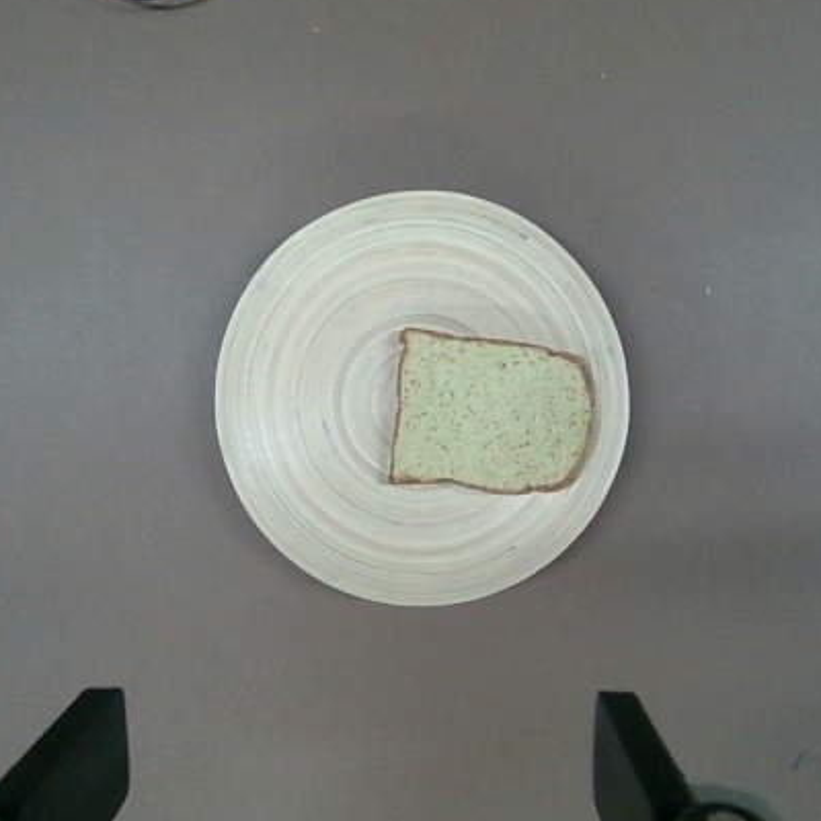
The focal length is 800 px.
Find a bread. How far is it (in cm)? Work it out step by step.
Pixel: (493, 413)
Edges: (398, 405), (590, 424)
Span in pixels = sqrt((590 - 398)^2 + (424 - 405)^2) = 193 px
Physical span: about 14.1 cm
Distance = focal length * physical span / span in pixels = 800 * 14.1 / 193 = 58.4 cm
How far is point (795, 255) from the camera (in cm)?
60.0
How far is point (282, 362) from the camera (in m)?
0.600
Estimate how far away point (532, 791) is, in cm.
64.0
